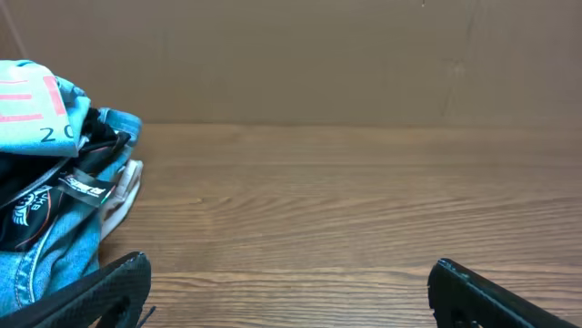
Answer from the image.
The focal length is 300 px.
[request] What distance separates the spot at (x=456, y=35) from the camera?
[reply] Approx. 0.543m.
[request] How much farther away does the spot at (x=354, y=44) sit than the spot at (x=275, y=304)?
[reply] Approx. 0.279m.
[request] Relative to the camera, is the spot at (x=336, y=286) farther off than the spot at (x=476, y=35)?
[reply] No.
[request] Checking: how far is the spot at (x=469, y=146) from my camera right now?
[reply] Approx. 0.561m.
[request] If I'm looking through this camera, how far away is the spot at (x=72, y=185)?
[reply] Approx. 0.263m.
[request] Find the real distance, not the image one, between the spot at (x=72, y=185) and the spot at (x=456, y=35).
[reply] Approx. 0.632m.
